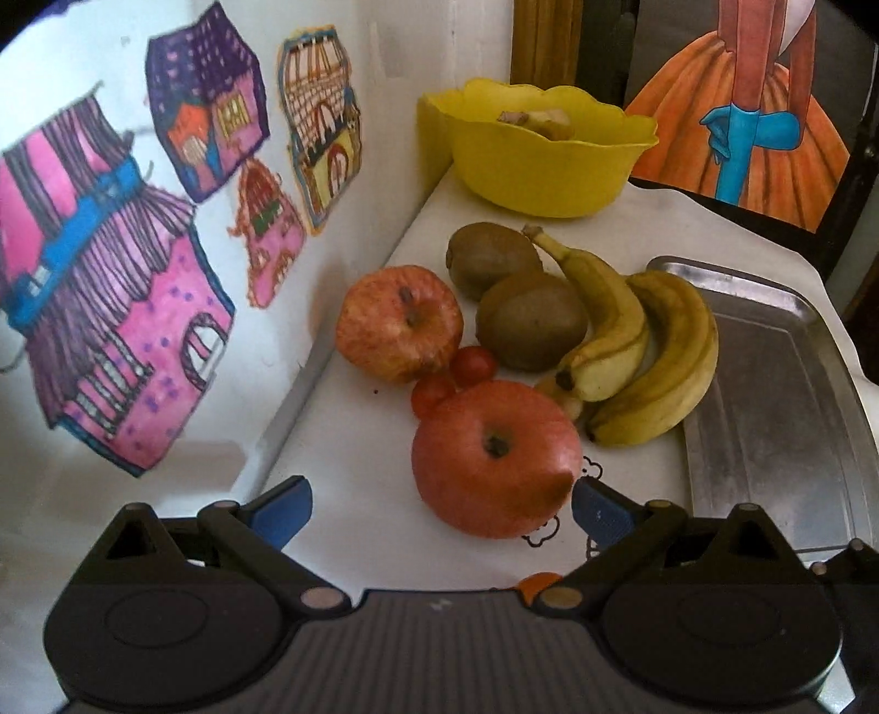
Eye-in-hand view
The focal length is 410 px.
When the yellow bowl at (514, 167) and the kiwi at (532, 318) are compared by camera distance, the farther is the yellow bowl.
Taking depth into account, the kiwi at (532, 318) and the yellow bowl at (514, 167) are 6.2 inches apart.
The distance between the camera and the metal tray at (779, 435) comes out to 8.3 inches.
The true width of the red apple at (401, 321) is 2.5 inches.
